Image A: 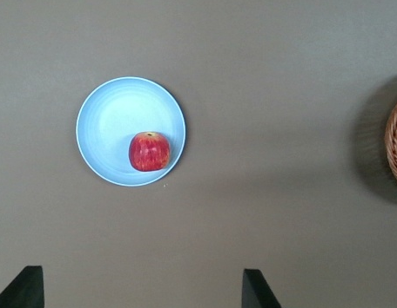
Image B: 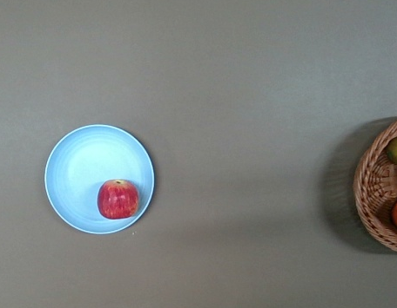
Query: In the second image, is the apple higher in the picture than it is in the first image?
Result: No
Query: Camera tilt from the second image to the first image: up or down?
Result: Down
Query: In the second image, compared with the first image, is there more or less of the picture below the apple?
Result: Less
